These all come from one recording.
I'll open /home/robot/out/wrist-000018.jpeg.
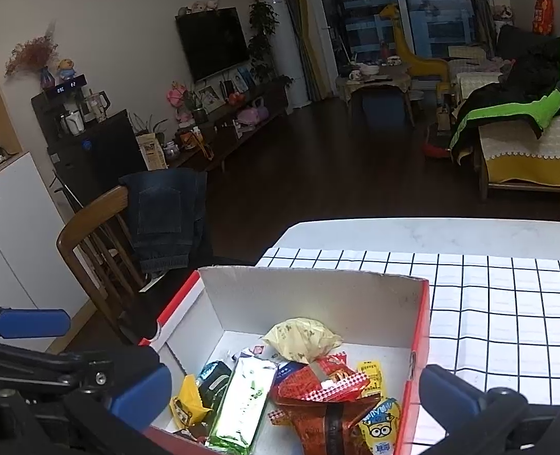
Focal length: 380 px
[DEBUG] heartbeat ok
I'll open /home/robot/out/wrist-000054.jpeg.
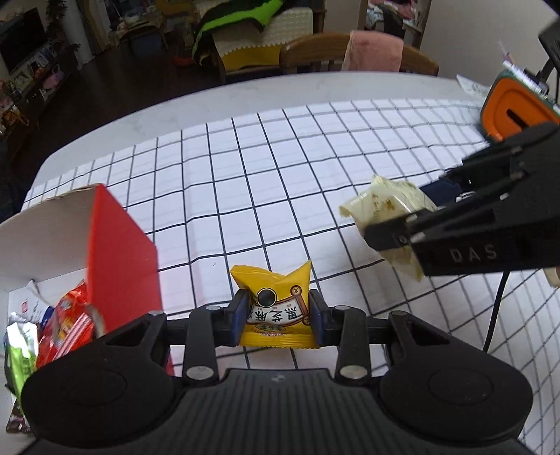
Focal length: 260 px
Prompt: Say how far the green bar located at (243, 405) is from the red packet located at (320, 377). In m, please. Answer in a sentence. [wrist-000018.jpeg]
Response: The estimated distance from the red packet located at (320, 377) to the green bar located at (243, 405) is 0.09 metres.

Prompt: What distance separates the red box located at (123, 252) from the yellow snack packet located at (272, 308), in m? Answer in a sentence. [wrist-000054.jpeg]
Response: The distance from the red box located at (123, 252) to the yellow snack packet located at (272, 308) is 0.12 metres.

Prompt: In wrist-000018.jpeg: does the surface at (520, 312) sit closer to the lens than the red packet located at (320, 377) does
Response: No

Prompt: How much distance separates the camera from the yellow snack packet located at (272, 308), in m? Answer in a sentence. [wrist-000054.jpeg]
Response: The camera sees the yellow snack packet located at (272, 308) at a depth of 0.14 metres.

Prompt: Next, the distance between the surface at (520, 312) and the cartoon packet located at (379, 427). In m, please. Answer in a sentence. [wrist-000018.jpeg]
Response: The Euclidean distance from the surface at (520, 312) to the cartoon packet located at (379, 427) measures 0.24 metres.

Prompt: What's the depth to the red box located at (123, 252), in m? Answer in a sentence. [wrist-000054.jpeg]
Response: The red box located at (123, 252) lies at roughly 0.17 metres from the camera.

